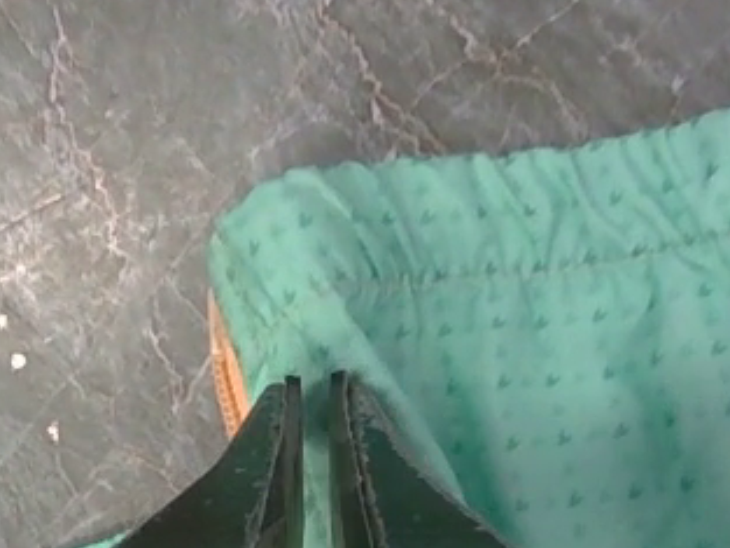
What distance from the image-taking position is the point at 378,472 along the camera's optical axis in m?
0.107

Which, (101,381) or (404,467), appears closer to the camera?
(404,467)

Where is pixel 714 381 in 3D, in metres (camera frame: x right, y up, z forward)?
(0.056, -0.017, 0.164)

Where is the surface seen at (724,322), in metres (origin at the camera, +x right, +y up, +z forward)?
(0.058, -0.008, 0.166)

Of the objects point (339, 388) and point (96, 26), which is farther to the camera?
point (96, 26)

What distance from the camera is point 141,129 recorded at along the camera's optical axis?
6.83 inches

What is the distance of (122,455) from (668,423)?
91mm

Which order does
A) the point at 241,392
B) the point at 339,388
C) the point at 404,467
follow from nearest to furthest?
1. the point at 404,467
2. the point at 339,388
3. the point at 241,392

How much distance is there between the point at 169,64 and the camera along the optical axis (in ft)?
0.571

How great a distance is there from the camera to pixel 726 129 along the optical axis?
0.170m

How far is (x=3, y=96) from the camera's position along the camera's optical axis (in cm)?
17.4

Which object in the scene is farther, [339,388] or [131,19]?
[131,19]

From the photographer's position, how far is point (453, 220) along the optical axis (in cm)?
16.8

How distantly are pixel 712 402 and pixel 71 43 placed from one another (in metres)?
0.124

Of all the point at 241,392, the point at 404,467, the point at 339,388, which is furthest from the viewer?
the point at 241,392

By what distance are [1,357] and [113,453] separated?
26mm

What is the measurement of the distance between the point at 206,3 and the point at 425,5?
0.124ft

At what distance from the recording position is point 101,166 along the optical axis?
0.173m

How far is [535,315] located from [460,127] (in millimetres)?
34

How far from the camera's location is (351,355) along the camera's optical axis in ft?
0.518

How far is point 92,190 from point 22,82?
23 millimetres

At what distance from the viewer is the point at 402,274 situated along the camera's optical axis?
0.546 ft

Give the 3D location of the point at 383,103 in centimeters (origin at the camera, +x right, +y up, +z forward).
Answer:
(0.3, 2.9, 17.3)
